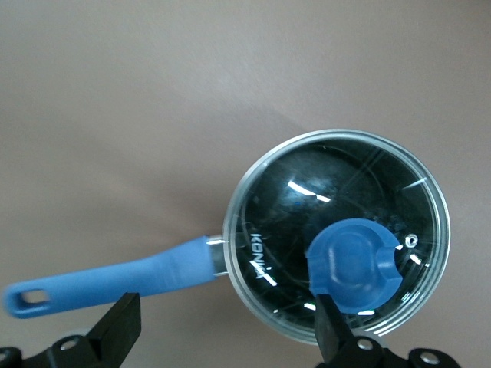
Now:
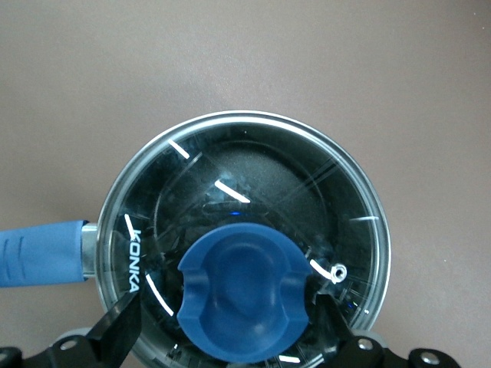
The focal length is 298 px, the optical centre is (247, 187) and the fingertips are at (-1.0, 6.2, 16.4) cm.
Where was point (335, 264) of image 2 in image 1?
[408, 235]
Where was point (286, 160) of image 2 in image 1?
[341, 155]
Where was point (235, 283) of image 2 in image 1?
[343, 260]
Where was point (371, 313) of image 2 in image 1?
[439, 267]
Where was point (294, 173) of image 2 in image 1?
[350, 164]
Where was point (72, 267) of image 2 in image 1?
[207, 270]
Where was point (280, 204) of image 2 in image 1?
[350, 193]
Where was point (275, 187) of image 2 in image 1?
[338, 179]
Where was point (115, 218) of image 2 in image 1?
[235, 229]
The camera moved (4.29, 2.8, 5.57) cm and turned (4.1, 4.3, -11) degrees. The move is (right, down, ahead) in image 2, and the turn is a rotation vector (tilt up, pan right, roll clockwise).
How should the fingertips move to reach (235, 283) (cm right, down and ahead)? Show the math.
Match in image 1: (343, 260)
Lens distortion: small
With the camera's turn undone = (343, 260) rotated by (-4.1, -4.3, 11) degrees = (303, 296)
Shift in x = 303 - 235 = 68 px
Pixels from centre = 303 - 247 = 56 px
Depth = (focal length · move right - pixels from centre · move ahead) / shift = (298 · 4.29 - 56 · 5.57) / 68 = (1278.42 - 311.92) / 68 = 966.5 / 68 = 14.2 cm
Right of the camera = (x - centre x) · depth / focal length = (235 - 247) · 14.2 / 298 = -0.6 cm
Down from the camera = (y - centre y) · depth / focal length = (283 - 187) · 14.2 / 298 = 4.6 cm
From the fingertips = (right, down, depth) - fingertips = (-0.6, 4.6, 14.2) - (-1.0, 6.2, 16.4) = (0.4, -1.6, -2.2) cm
Is that point where the fingertips would close? no
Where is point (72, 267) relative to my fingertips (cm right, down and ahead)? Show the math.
Match in image 1: (207, 270)
Lens distortion: small
With the camera's turn undone = (207, 270) rotated by (-4.1, -4.3, 11) degrees = (165, 283)
Shift in x = 165 - 72 = 93 px
Pixels from centre = 165 - 247 = -82 px
Depth = (focal length · move right - pixels from centre · move ahead) / shift = (298 · 4.29 - (-82) · 5.57) / 93 = (1278.42 - (-456.74)) / 93 = 1735.16 / 93 = 18.7 cm
Right of the camera = (x - centre x) · depth / focal length = (72 - 247) · 18.7 / 298 = -11.0 cm
Down from the camera = (y - centre y) · depth / focal length = (267 - 187) · 18.7 / 298 = 5.0 cm
From the fingertips = (right, down, depth) - fingertips = (-11.0, 5.0, 18.7) - (-1.0, 6.2, 16.4) = (-10.0, -1.2, 2.3) cm
Is that point where the fingertips would close? no
